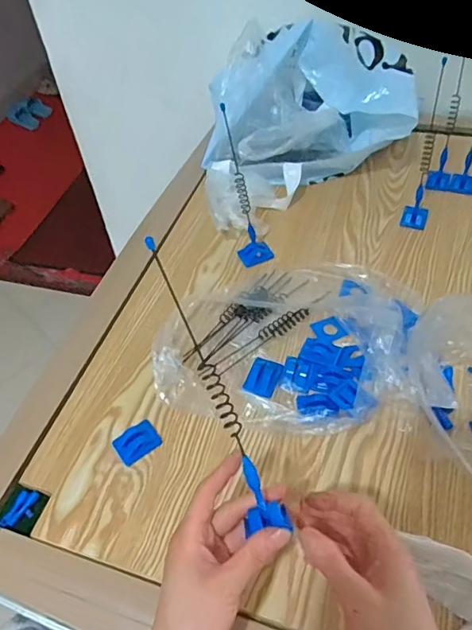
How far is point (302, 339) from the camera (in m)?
0.538
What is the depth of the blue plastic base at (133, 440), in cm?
51.8
